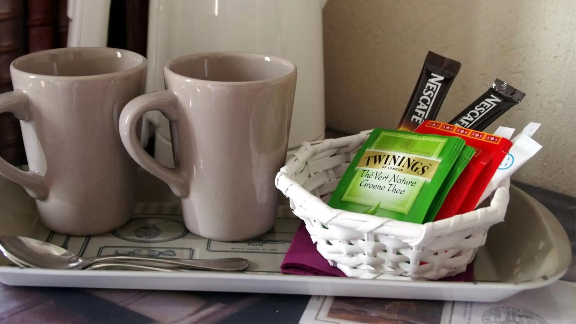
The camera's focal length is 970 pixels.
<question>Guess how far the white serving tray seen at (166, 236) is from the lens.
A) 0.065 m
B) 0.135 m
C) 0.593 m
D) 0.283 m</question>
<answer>C) 0.593 m</answer>
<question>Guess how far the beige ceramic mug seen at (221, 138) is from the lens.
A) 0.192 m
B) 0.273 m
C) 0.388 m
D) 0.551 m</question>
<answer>D) 0.551 m</answer>
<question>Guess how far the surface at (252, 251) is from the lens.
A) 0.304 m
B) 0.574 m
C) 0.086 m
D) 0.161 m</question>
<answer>B) 0.574 m</answer>
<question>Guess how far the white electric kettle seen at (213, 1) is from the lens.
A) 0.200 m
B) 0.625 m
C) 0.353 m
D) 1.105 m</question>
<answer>B) 0.625 m</answer>
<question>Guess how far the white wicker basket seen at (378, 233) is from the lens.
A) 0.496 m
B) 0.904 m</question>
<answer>A) 0.496 m</answer>
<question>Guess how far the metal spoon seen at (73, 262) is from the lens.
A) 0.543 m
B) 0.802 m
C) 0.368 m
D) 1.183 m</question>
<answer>A) 0.543 m</answer>
